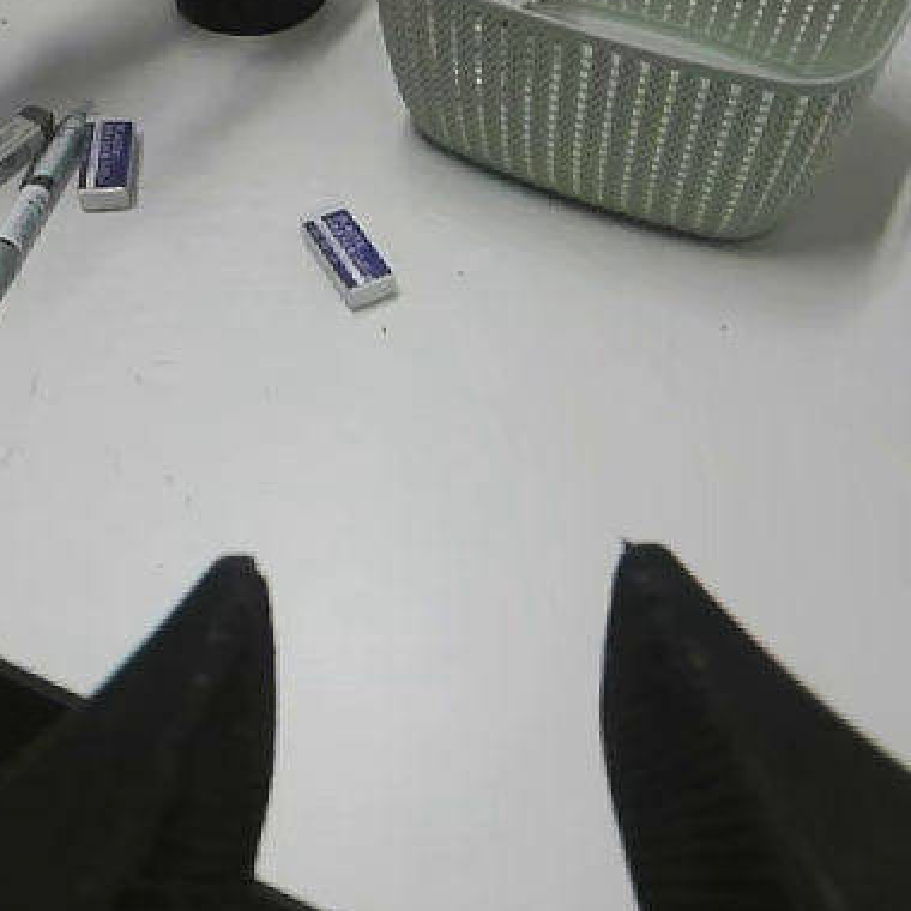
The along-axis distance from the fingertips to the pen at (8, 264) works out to 13 inches.
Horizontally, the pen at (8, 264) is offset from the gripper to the left.
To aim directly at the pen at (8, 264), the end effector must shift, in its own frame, down.
